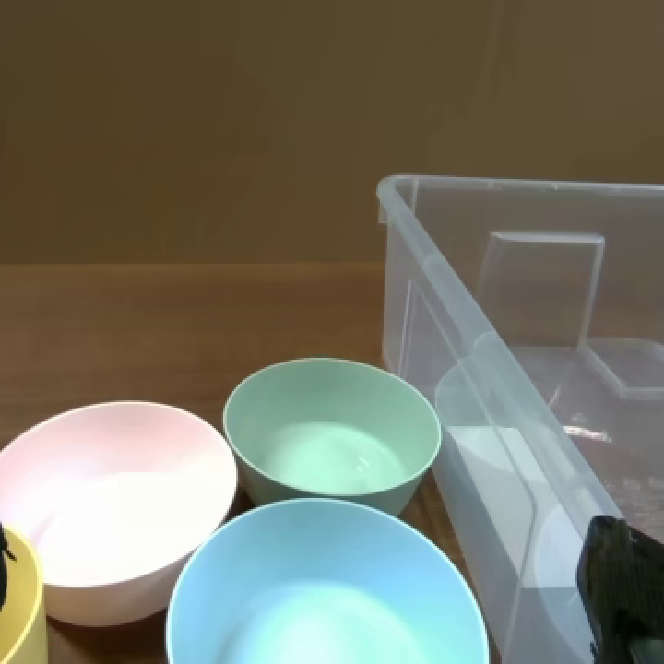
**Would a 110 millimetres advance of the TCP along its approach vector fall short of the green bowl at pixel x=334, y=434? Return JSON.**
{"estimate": true}

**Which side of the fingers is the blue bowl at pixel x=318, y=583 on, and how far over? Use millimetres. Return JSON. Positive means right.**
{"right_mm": 10}

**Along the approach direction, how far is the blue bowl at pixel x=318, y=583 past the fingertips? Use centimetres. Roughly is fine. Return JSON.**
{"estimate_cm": 13}

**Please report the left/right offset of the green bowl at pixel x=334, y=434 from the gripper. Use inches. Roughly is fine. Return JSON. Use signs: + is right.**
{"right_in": 1}

